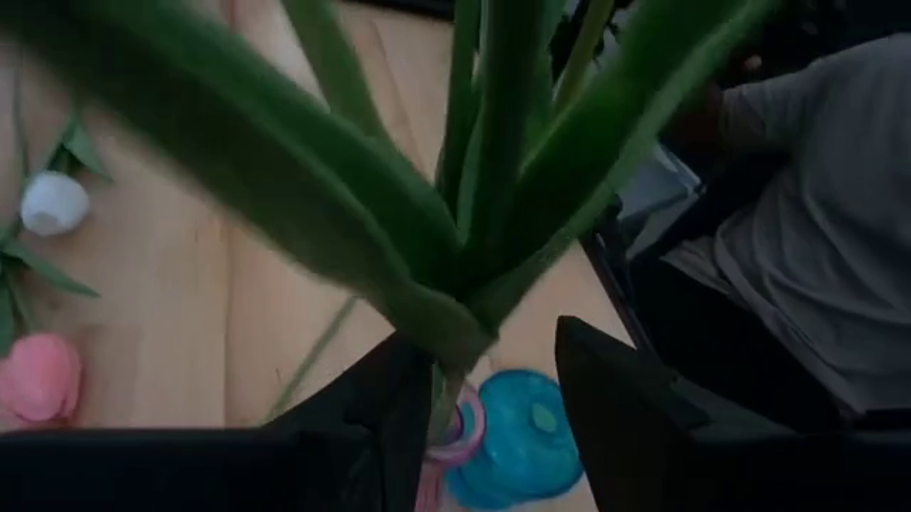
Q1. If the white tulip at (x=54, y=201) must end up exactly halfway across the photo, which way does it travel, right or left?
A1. right

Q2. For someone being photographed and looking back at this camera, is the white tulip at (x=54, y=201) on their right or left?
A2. right

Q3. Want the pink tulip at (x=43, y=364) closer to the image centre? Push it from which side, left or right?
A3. left

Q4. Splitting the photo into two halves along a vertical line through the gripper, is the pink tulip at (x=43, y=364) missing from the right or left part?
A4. right

